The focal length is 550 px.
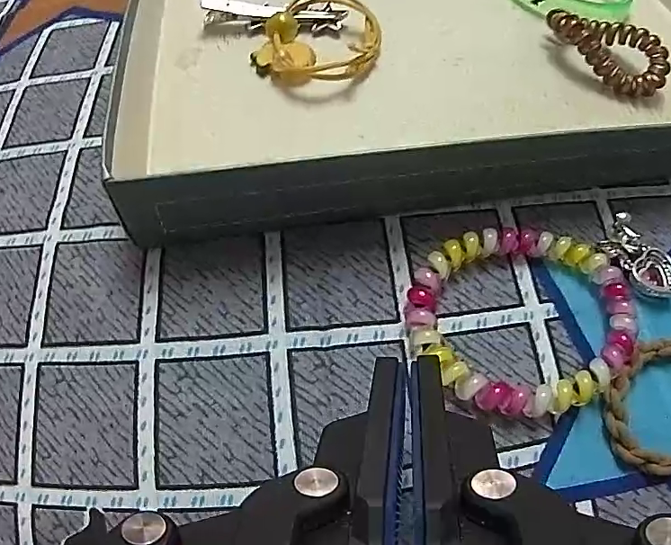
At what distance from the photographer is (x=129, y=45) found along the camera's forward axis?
0.596ft

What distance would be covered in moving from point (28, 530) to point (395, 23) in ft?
0.78

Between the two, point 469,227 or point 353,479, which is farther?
point 469,227

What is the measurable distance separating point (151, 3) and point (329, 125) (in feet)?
0.35

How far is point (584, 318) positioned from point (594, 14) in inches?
6.25

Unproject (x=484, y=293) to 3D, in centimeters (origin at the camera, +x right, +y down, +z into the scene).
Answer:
(4.6, 0.7, 16.8)

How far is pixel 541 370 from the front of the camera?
15.5 cm

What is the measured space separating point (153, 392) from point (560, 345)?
0.399ft

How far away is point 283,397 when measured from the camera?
151 mm

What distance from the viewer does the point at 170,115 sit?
201 mm

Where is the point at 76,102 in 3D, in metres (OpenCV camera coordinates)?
(-0.112, -0.069, 0.209)

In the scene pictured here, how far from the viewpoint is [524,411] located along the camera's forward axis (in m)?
0.15

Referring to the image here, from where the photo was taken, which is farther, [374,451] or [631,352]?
[631,352]

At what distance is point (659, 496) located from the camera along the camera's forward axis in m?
0.13

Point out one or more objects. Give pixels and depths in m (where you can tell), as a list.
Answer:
- brown spiral hair tie (654,57)
- grey-green tray (451,192): 0.174 m
- silver clip (236,7): 0.217 m
- yellow hair tie (285,57)

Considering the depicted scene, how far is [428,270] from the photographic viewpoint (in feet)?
0.55

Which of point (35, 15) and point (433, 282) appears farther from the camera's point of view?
point (35, 15)

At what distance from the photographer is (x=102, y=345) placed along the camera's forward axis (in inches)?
6.19
